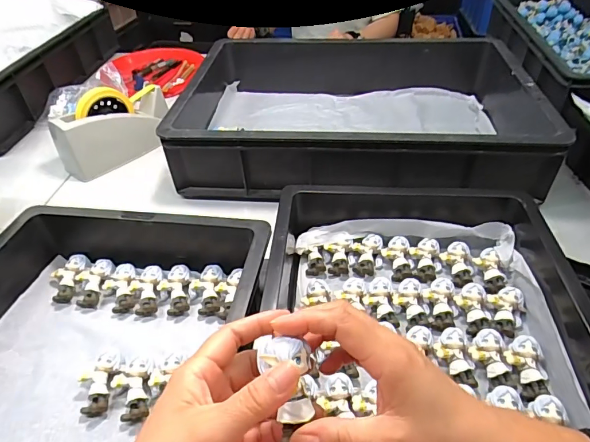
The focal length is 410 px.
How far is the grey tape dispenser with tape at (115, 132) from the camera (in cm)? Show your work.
Edges: (57, 151), (165, 99)
Physical span: about 20.7 cm
Apparent span = sqrt((165 - 57)^2 + (151 - 99)^2) = 120 px
Depth = focal length * physical span / apparent span = 410 * 20.7 / 120 = 70.7 cm
